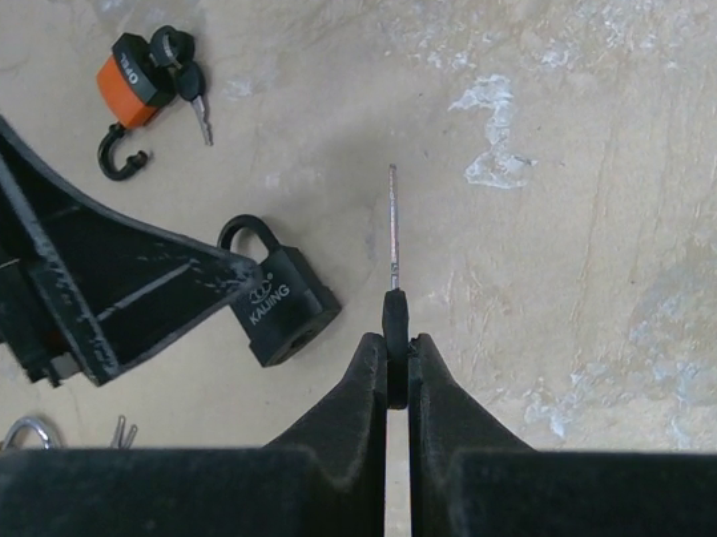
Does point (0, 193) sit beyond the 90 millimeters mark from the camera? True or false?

True.

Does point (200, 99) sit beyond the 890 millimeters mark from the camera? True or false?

False.

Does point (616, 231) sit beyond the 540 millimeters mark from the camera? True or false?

False.

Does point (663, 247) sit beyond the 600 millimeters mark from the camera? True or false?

False.

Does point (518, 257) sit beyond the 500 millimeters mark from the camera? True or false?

False.

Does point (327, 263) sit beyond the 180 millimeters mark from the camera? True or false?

True.

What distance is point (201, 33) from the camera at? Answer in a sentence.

The photo places point (201, 33) at a depth of 380 millimeters.

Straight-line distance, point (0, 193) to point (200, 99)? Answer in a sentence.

The straight-line distance between point (0, 193) and point (200, 99) is 187 millimeters.

